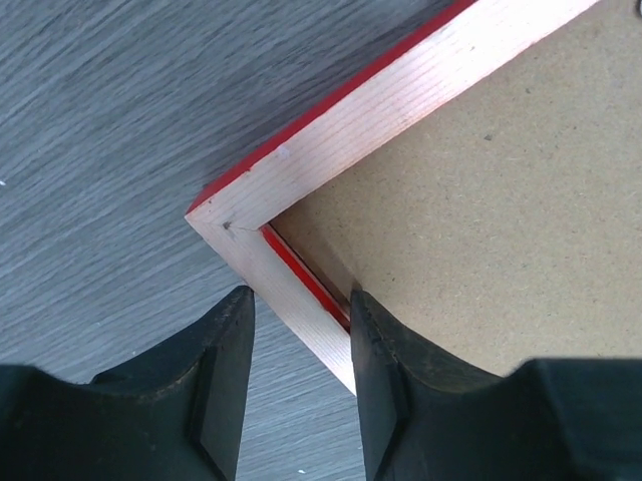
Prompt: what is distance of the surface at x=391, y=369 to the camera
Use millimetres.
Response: 79 millimetres

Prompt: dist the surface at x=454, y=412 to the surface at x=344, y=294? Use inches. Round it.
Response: 4 inches

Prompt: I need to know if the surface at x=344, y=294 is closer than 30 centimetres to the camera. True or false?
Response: True

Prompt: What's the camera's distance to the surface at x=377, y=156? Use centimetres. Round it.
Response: 13 centimetres

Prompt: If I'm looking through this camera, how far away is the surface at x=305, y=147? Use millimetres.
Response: 115 millimetres

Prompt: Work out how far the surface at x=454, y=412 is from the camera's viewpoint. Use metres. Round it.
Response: 0.05 metres

